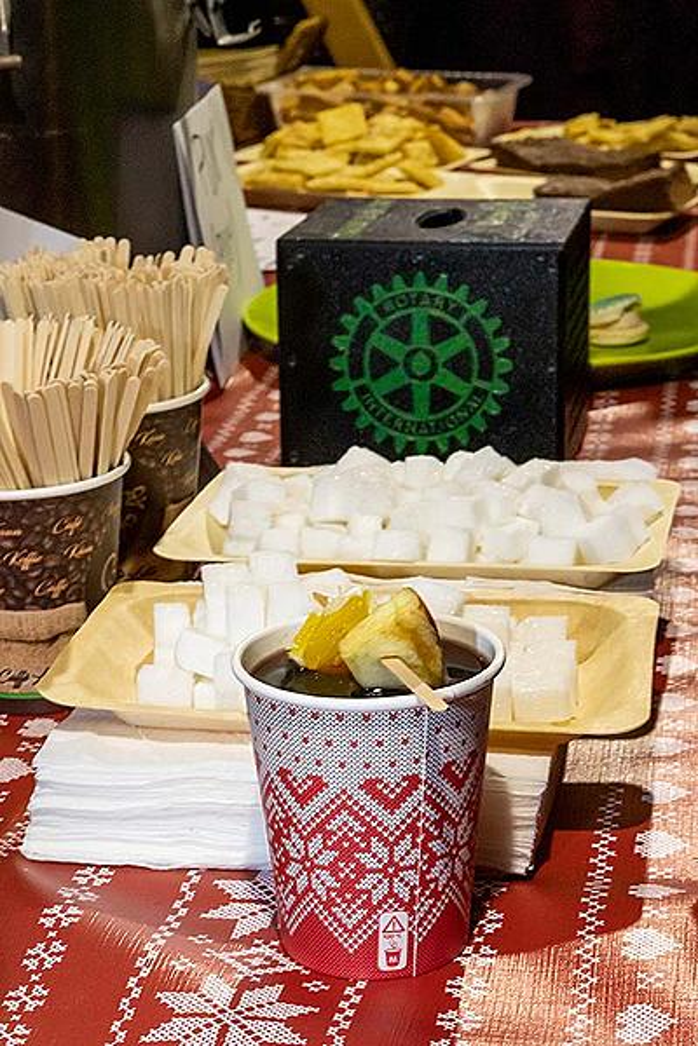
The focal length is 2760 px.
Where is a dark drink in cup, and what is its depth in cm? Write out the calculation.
Location: (370, 808)
Edges: (297, 626), (377, 978)
Size in the image = sqrt((377 - 297)^2 + (978 - 626)^2) = 361 px
True size: about 11.1 cm
Depth = focal length * true size / size in the image = 2760 * 11.1 / 361 = 84.9 cm
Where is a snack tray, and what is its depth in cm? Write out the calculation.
Location: (588, 623)
Edges: (49, 670), (651, 654)
Size in the image = sqrt((651 - 49)^2 + (670 - 654)^2) = 602 px
True size: about 20.8 cm
Depth = focal length * true size / size in the image = 2760 * 20.8 / 602 = 95.4 cm
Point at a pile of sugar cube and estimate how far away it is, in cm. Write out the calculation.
Location: (442, 509)
Edges: (208, 509), (662, 509)
Size in the image = 662 - 208 = 454 px
True size: about 17.8 cm
Depth = focal length * true size / size in the image = 2760 * 17.8 / 454 = 108.2 cm
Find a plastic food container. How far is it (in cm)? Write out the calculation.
Location: (421, 105)
Edges: (257, 88), (515, 105)
Size in the image = sqrt((515 - 257)^2 + (105 - 88)^2) = 259 px
True size: about 20.1 cm
Depth = focal length * true size / size in the image = 2760 * 20.1 / 259 = 214.2 cm
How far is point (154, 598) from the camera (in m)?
1.000
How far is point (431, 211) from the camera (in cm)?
128.1
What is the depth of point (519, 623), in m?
0.975
